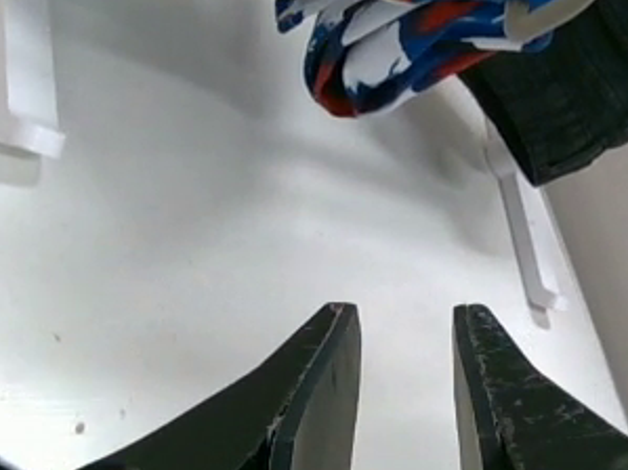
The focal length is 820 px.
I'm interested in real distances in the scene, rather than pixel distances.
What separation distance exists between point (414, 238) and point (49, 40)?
321 millimetres

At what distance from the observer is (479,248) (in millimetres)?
739

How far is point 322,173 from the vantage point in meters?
0.633

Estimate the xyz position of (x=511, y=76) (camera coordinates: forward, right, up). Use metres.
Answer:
(0.659, 0.162, 0.130)

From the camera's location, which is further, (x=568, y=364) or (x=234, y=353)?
(x=568, y=364)

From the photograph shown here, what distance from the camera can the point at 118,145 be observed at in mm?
510

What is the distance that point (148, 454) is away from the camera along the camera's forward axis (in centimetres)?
8.4

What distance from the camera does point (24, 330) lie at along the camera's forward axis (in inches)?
16.32

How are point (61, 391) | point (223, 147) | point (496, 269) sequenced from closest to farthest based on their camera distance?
1. point (61, 391)
2. point (223, 147)
3. point (496, 269)

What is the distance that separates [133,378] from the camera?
17.36 inches

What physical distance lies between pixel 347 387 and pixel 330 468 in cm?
2.3

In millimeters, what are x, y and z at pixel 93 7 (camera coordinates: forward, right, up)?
(551, -139, 147)

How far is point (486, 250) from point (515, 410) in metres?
0.669

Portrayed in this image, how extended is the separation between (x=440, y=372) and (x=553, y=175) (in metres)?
0.203

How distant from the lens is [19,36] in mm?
469

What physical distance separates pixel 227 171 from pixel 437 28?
18.9 cm

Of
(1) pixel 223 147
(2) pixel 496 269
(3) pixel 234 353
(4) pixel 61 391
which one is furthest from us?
(2) pixel 496 269

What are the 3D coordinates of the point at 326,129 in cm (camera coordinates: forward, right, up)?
(66.6, 1.2, 8.5)

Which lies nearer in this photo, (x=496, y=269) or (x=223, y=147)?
(x=223, y=147)

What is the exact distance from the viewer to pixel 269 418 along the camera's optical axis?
0.092 metres

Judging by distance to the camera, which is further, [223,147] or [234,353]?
[223,147]

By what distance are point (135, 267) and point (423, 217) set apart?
297mm

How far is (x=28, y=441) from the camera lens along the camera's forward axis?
1.278ft
